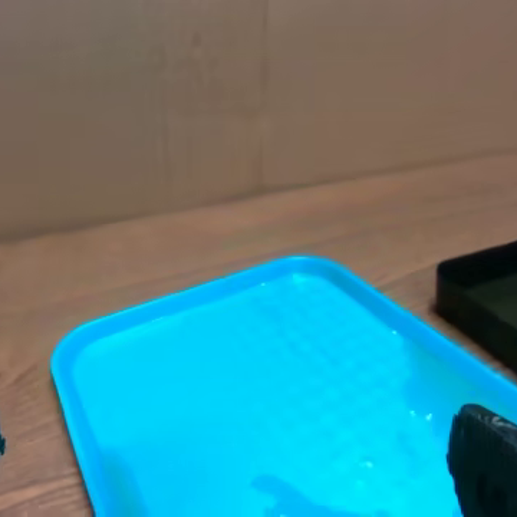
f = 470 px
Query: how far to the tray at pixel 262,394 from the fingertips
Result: ~11.1 in.
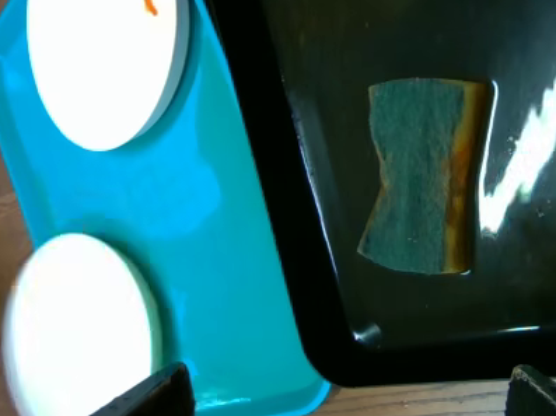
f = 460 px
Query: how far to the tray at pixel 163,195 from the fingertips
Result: ~11.9 in.
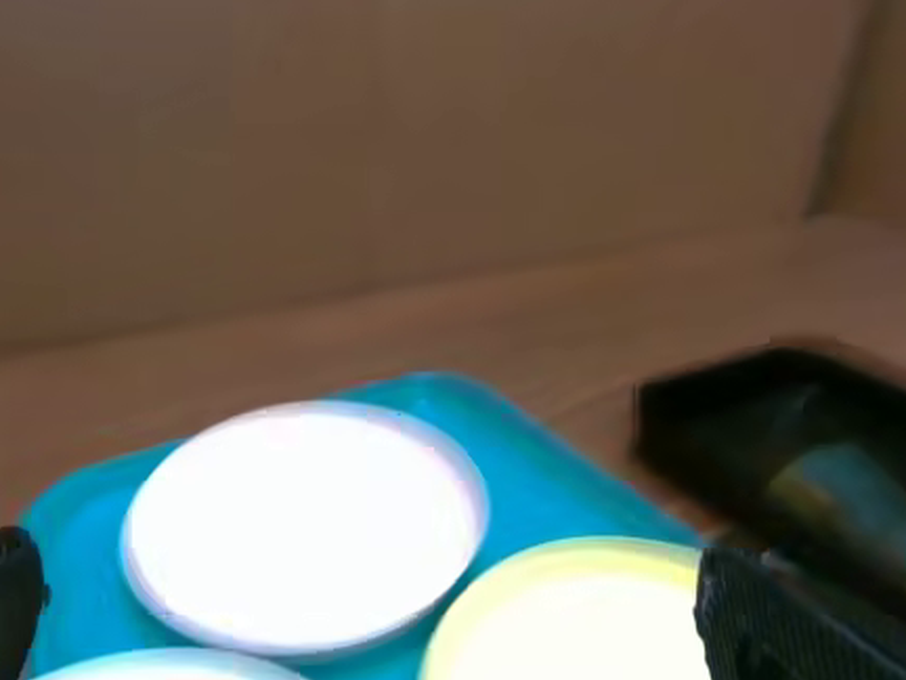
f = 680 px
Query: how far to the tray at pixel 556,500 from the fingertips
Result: ~12.9 in.
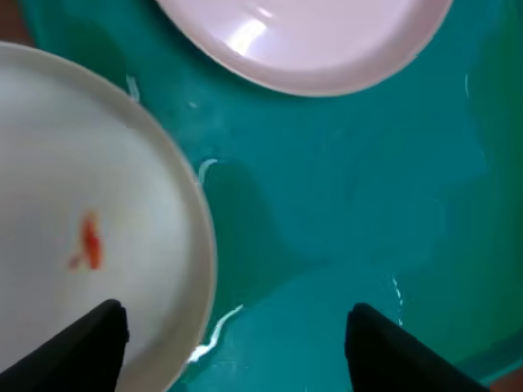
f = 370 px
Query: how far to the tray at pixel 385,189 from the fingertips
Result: ~6.7 in.
